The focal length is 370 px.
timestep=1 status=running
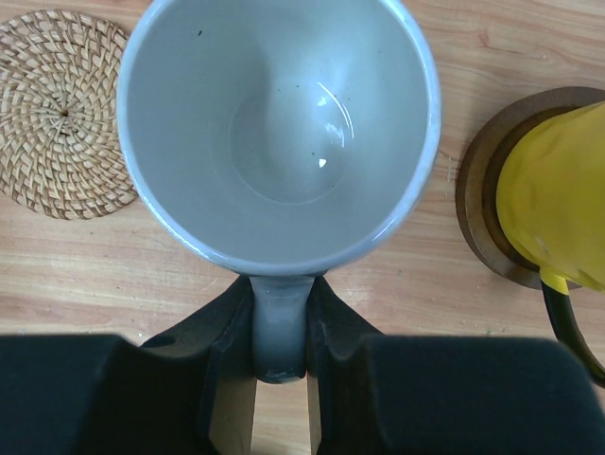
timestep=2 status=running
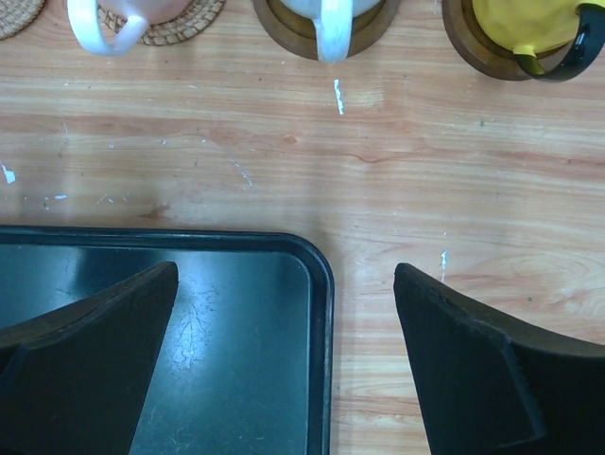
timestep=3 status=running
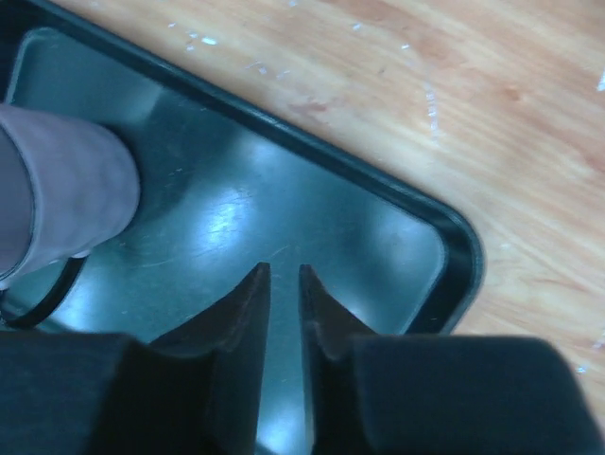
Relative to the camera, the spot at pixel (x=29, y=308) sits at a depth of 0.283 m.
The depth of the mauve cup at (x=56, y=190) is 0.176 m.
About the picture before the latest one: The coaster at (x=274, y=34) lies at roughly 0.261 m from the camera.
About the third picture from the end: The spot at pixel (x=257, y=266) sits 0.095 m from the camera.
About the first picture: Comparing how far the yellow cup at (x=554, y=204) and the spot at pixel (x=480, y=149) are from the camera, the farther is the spot at pixel (x=480, y=149).
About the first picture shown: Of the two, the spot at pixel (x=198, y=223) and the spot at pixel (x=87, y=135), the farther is the spot at pixel (x=87, y=135).
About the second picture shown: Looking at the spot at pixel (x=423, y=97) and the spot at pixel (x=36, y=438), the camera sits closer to the spot at pixel (x=36, y=438).
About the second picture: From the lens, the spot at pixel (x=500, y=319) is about 0.089 m away.
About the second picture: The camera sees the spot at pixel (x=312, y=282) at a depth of 0.269 m.
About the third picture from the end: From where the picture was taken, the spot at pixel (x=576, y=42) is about 0.195 m away.
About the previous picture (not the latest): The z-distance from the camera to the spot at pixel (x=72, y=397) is 0.083 m.
